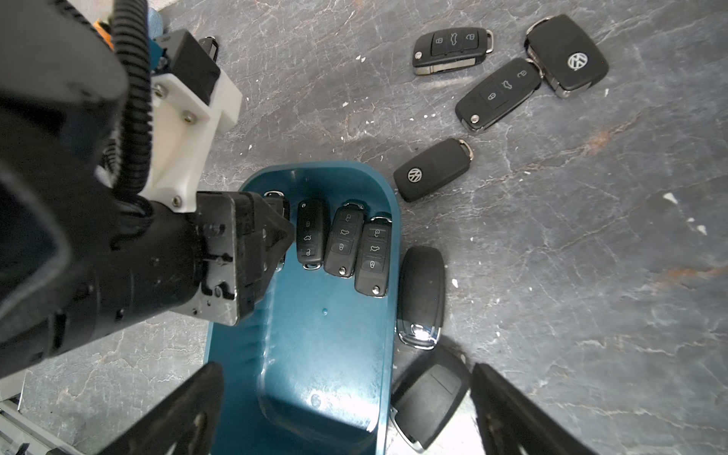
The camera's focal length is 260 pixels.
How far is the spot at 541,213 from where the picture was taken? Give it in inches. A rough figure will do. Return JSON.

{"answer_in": 8}

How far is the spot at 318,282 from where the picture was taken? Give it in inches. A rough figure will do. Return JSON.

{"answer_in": 10}

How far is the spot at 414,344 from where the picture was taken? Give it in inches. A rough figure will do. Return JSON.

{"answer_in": 9}

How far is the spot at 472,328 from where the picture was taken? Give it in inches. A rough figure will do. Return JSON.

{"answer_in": 8}

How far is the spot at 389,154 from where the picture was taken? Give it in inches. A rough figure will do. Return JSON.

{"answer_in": 10}

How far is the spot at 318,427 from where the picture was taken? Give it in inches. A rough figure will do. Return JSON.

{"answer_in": 9}

